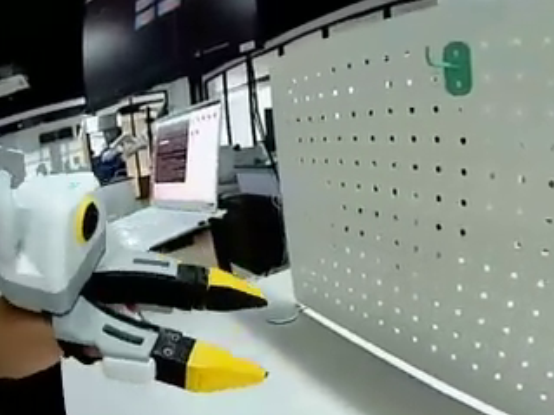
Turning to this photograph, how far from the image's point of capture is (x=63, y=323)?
180mm

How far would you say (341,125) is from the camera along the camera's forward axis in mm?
387

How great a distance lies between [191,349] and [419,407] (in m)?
0.250

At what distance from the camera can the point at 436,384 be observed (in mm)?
330

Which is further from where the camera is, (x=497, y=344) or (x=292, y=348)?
(x=292, y=348)

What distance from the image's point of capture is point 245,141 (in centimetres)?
539.3

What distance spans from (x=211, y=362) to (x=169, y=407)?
0.777 ft

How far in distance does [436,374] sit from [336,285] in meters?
0.174

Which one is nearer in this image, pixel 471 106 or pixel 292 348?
pixel 471 106

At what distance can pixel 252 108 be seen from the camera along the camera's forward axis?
546.0cm

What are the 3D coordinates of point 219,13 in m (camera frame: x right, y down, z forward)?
(-0.118, -0.361, 0.610)

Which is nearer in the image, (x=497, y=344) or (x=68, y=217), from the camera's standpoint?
(x=68, y=217)

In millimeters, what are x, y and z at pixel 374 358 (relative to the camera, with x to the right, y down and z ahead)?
(114, 181, 404)

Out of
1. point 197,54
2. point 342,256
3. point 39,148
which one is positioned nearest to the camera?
point 342,256

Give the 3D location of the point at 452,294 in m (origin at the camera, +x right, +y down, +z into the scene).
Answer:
(0.158, 0.077, 0.299)

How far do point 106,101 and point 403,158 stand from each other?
2.669 ft

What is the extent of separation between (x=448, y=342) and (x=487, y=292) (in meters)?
0.077

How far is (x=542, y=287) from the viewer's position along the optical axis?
0.218 m

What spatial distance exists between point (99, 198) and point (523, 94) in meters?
0.290

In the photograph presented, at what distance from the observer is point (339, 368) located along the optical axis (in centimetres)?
39.7

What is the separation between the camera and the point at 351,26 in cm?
405.7

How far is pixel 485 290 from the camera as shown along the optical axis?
0.871ft

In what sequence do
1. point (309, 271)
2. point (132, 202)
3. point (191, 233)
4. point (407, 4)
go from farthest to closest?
point (132, 202) → point (407, 4) → point (191, 233) → point (309, 271)
